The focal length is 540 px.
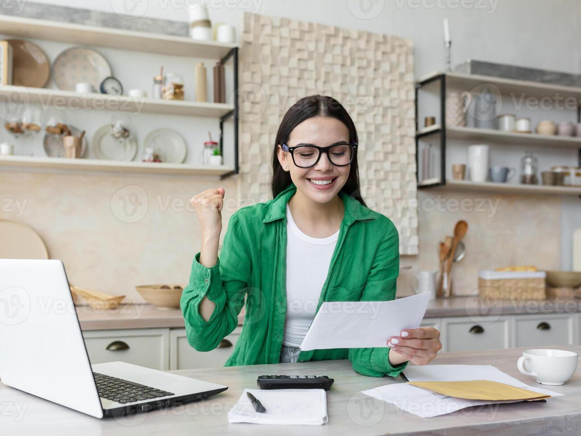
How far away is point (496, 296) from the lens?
331cm

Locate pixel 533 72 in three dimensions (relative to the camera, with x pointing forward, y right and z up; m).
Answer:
(3.62, 1.60, 0.96)

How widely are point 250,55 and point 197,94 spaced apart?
414 mm

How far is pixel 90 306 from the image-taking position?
8.42 ft

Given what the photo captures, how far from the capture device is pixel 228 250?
1.50 metres

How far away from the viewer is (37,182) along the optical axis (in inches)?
106

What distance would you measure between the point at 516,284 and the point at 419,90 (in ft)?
4.38

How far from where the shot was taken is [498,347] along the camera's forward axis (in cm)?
297

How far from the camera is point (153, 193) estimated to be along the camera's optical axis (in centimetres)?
291

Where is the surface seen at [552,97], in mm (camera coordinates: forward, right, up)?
(3794, 1809, 830)

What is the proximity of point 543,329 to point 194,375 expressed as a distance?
96.2 inches

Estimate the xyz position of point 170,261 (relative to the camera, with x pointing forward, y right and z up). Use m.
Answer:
(2.93, -0.65, -0.24)

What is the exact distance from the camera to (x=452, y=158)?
3.57 m

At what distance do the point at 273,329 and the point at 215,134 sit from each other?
1741mm

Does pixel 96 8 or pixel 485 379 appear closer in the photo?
pixel 485 379

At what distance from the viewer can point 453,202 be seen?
11.6 feet

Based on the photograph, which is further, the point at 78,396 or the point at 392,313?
the point at 392,313

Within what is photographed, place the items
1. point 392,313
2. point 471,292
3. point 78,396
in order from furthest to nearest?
1. point 471,292
2. point 392,313
3. point 78,396

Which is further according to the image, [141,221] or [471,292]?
[471,292]

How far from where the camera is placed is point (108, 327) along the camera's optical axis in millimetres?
2249

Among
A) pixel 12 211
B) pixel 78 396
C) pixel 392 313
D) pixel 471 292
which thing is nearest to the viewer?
pixel 78 396

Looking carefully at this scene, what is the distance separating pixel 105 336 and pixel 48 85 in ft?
4.39

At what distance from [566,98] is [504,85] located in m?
0.65
